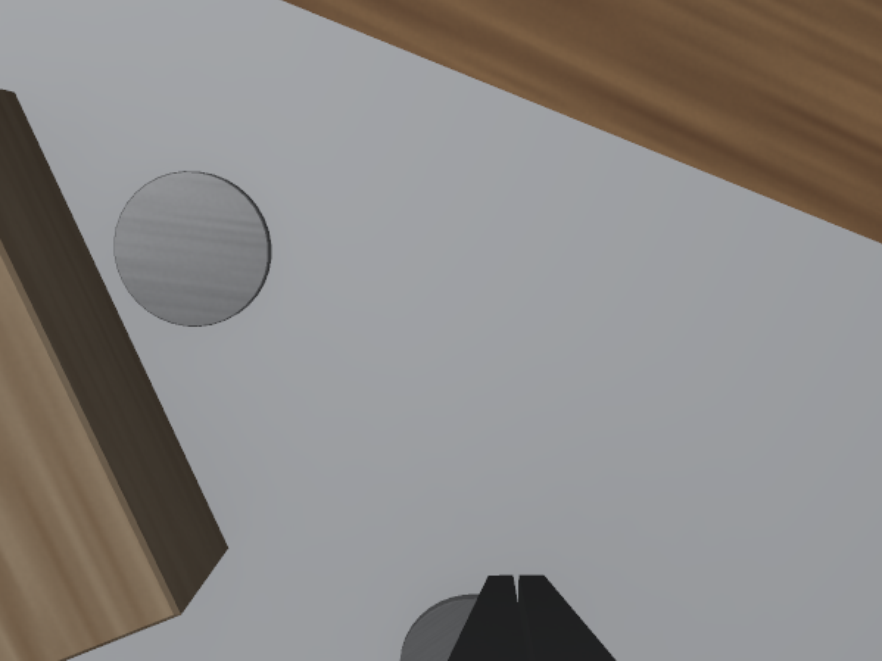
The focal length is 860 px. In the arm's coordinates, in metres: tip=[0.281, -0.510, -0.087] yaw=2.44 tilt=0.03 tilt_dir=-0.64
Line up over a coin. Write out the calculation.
Coin: at (192, 248)
Spot straight below the gripper: (513, 595)
Error right in the picture ≈ -0.049 m
Error up in the picture ≈ 0.057 m
Picture right, in the arm's axes = (cos(yaw), sin(yaw)) = (cos(2.44), sin(2.44)) = (-0.764, 0.645)
Picture up, in the arm's axes = (-sin(yaw), cos(yaw)) = (-0.645, -0.764)
Move = error right × picture right + error up × picture up = -0.049 × (-0.764, 0.645) + 0.057 × (-0.645, -0.764) = (0.001, -0.075) m
Goal = tip + move = (0.281, -0.510) + (0.001, -0.075) = (0.282, -0.585) m
Length of the move = √(0.001² + (-0.075)²) = 0.075 m
Lined up to begin with (within 0.02 m)? 0.075 ≥ 0.02, so no
